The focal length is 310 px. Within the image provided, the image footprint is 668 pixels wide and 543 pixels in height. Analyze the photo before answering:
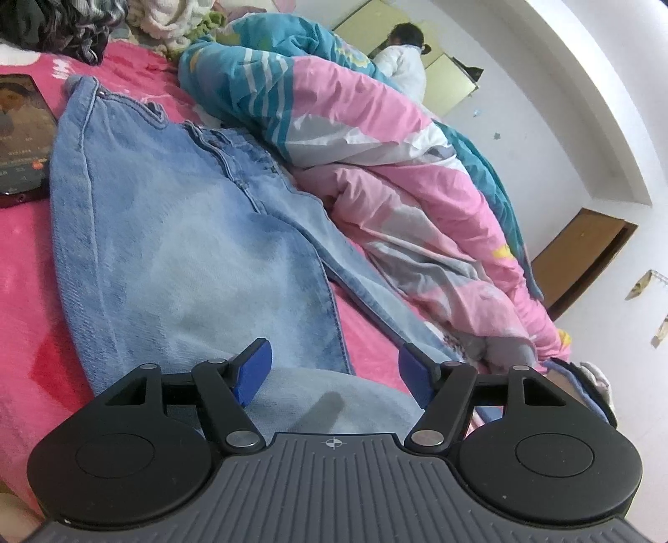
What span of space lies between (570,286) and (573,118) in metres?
1.56

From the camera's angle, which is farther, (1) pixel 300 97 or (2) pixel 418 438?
(1) pixel 300 97

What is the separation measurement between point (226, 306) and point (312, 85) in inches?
14.58

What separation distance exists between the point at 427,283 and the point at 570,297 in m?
1.93

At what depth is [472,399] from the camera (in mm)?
85

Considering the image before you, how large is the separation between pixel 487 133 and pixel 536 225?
36.08 inches

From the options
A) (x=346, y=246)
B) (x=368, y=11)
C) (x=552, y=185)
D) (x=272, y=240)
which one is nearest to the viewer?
(x=272, y=240)

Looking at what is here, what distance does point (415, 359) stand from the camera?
0.12 meters

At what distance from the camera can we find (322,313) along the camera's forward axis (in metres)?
0.22

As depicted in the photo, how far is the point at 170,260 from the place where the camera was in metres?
0.15

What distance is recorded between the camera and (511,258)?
668mm

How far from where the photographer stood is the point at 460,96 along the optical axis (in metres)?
1.75

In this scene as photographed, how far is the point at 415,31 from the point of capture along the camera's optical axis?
1237 mm

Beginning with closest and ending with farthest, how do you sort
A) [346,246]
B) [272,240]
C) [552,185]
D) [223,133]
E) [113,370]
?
[113,370] < [272,240] < [223,133] < [346,246] < [552,185]

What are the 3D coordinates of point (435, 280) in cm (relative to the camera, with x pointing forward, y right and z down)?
(58.3, 19.2, 0.6)

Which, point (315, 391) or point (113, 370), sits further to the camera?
point (315, 391)

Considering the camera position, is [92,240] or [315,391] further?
[315,391]

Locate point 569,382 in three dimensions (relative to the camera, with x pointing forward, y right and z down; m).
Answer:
(0.581, 0.573, 0.257)

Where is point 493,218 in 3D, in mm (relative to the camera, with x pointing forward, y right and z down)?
(630, 352, -130)

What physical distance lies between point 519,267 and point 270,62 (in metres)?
0.69

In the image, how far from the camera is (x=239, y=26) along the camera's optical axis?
495 mm

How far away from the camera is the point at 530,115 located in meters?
2.02

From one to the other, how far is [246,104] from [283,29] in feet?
0.84
